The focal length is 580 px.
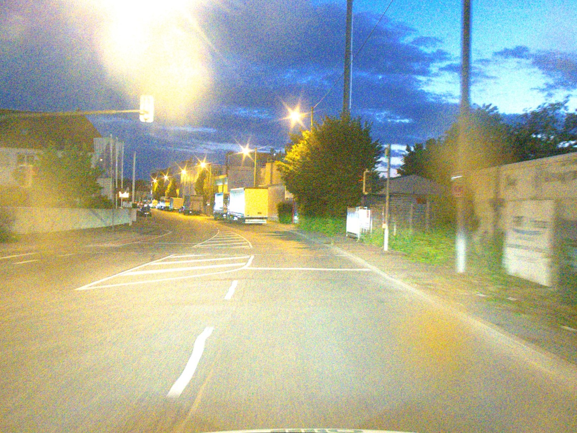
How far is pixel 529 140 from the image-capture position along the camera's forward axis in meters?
36.0

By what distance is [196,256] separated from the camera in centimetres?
2244

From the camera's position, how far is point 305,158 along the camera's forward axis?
41.7 meters

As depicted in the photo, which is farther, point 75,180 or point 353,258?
point 75,180

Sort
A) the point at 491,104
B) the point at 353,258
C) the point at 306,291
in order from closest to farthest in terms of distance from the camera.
the point at 306,291
the point at 353,258
the point at 491,104

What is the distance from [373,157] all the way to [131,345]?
32.2m

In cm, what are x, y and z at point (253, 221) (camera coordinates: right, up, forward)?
(-383, -53, 6351)

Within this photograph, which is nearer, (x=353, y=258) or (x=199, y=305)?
(x=199, y=305)

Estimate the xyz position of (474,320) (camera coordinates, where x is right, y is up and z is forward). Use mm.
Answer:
(2770, -1477, 8680)

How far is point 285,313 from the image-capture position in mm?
9502

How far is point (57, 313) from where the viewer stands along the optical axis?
9180mm

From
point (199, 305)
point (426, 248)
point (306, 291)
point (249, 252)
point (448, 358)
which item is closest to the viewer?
point (448, 358)

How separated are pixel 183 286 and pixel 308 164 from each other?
97.6 feet

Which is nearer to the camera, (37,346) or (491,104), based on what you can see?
(37,346)

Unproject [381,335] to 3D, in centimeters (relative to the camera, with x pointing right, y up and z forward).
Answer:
(124, -151, 776)

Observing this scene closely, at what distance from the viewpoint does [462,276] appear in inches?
573

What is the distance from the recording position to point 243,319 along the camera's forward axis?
29.3ft

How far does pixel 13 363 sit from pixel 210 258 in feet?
51.1

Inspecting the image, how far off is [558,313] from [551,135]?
1121 inches

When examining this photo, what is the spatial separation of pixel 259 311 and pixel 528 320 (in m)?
4.12

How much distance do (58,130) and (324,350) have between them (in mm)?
67399

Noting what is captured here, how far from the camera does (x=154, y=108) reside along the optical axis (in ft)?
80.4

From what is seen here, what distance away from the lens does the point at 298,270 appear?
1703 centimetres
